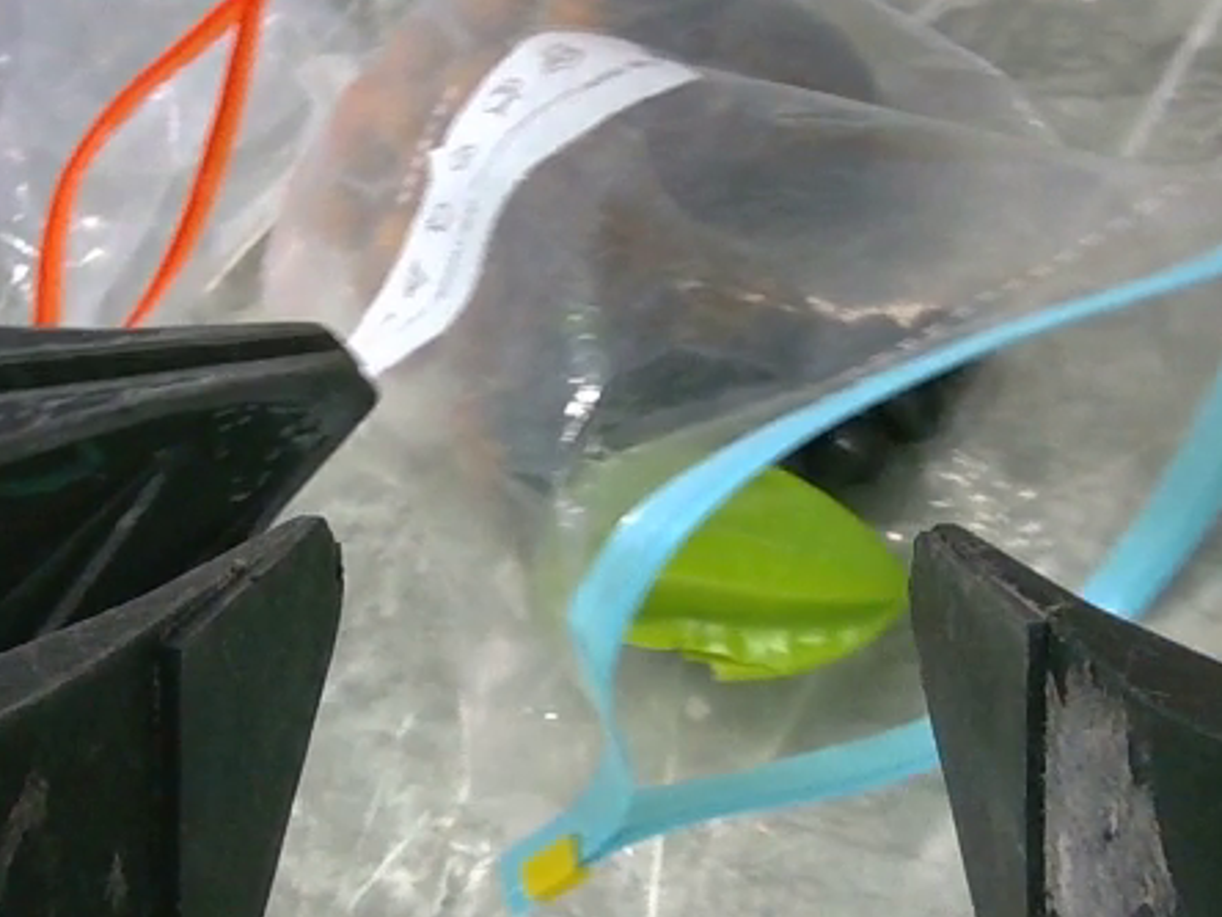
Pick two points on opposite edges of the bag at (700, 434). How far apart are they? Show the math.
Real span ≈ 27.6 cm
Opposite edges: (479, 803), (939, 39)
Apparent span = √((939 - 479)² + (803 - 39)²) = 892 px
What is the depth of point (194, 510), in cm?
18.2
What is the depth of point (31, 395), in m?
0.163
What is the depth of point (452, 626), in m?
0.374
